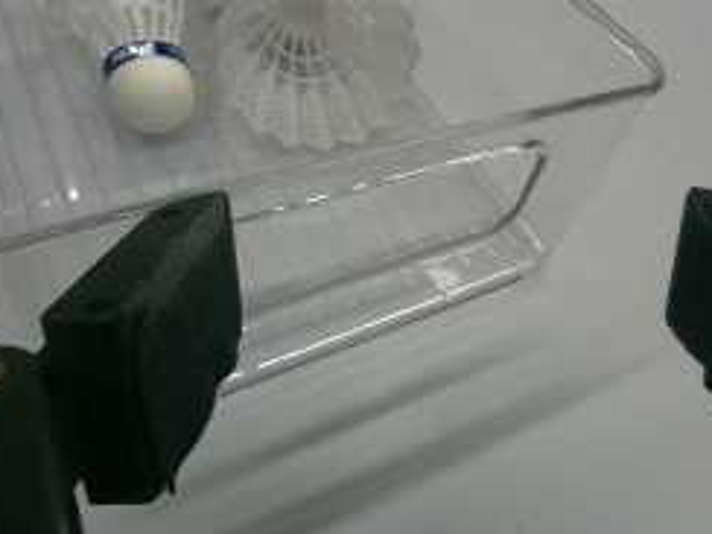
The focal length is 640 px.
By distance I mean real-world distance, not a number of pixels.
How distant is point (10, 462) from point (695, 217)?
0.091 meters

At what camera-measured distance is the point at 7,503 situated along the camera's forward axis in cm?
5.8

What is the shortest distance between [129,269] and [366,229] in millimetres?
130

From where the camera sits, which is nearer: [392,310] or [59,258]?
[59,258]

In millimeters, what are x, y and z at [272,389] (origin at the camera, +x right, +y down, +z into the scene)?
(-21, 32, 169)

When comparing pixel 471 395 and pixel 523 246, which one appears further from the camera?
pixel 523 246

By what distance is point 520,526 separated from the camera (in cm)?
15.5

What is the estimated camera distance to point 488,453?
16.6 cm

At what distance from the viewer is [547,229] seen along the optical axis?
0.642ft

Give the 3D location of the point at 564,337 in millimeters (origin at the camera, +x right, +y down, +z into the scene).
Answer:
(65, 22, 192)

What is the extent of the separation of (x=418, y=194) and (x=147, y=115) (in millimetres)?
91

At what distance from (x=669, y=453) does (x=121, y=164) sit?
18.9 cm

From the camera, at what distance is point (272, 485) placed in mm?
154

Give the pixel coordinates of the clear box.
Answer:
[550, 112]

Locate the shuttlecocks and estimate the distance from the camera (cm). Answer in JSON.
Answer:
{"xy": [296, 62], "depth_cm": 24.0}

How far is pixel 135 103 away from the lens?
0.199 metres

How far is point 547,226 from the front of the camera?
0.194m

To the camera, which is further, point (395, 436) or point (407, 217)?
point (407, 217)

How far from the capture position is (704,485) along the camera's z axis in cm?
16.7
